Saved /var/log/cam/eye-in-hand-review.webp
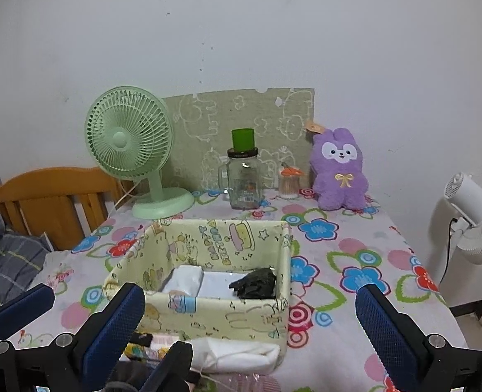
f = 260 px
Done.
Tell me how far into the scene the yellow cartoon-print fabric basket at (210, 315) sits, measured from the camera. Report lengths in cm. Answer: 21.6 cm
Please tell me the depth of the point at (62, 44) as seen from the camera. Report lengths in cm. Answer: 61.0 cm
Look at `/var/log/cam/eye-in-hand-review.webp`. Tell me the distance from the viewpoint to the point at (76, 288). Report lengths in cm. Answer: 36.4 cm
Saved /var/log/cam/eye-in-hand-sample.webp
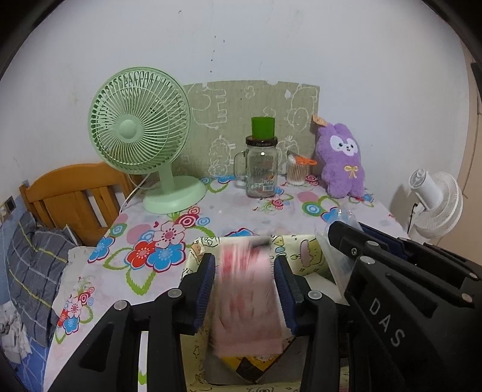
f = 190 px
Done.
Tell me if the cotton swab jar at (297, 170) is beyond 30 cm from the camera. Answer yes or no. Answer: yes
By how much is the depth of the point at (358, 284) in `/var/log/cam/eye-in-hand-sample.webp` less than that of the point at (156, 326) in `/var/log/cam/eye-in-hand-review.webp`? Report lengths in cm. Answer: 17.6 cm
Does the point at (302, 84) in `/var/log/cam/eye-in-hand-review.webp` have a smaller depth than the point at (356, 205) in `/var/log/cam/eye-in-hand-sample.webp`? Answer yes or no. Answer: no
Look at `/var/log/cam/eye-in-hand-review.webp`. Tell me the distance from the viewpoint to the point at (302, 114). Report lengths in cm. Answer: 65.0 cm
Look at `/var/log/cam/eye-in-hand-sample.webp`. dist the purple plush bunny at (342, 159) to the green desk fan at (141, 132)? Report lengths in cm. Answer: 45.5 cm
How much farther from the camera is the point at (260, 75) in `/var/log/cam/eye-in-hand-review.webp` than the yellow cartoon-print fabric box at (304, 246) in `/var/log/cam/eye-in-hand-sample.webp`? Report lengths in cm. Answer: 43.2 cm
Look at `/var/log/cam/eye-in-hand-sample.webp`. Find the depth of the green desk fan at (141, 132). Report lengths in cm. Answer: 26.4 cm
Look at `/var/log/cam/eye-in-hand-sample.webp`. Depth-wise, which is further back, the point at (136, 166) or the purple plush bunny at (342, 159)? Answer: the purple plush bunny at (342, 159)
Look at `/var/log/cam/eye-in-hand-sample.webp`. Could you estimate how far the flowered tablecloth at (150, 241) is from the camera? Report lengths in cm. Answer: 33.0 cm
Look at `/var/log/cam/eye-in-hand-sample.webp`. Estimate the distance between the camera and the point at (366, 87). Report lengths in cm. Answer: 39.3 cm
